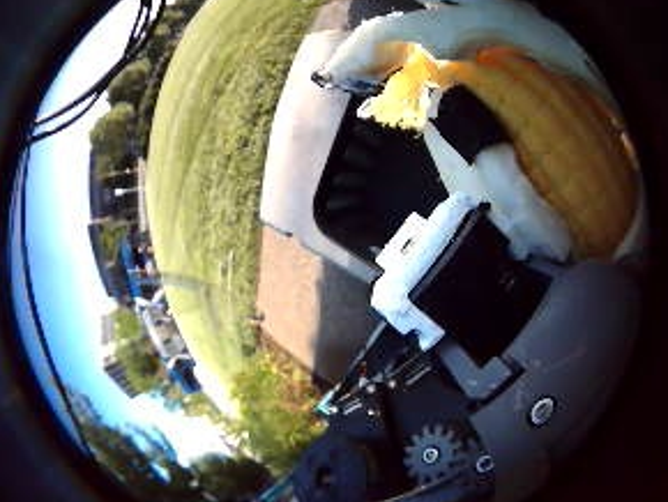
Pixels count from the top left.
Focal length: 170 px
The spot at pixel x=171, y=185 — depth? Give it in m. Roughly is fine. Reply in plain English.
2.3 metres.
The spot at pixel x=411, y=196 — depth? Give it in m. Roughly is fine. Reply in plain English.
0.3 metres.
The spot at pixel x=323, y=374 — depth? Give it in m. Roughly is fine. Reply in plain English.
1.5 metres.
